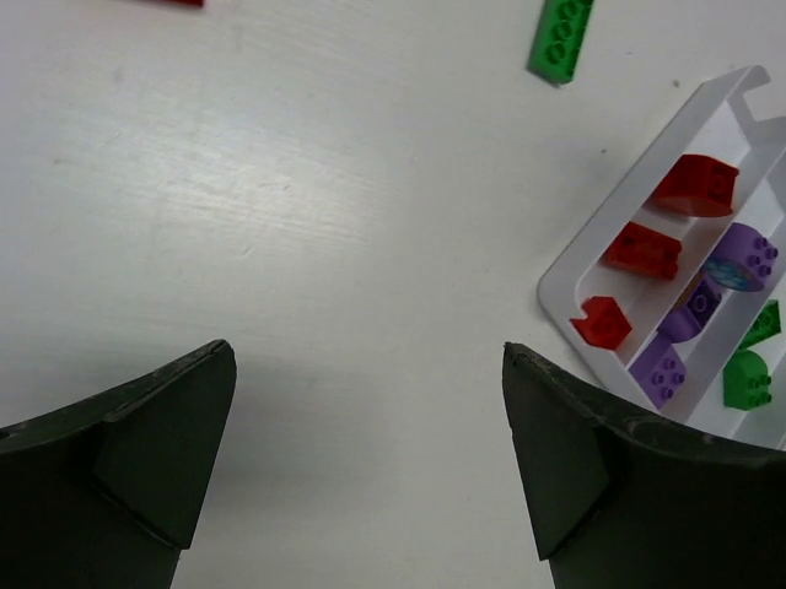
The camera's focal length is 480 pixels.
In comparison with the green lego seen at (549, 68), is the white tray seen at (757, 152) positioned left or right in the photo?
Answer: Right
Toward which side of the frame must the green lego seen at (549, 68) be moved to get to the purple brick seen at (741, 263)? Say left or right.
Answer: Right
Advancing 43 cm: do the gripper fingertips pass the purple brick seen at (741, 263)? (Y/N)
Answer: Y
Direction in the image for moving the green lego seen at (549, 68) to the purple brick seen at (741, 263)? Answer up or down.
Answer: Down
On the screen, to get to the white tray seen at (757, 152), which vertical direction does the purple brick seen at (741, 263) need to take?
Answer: Up
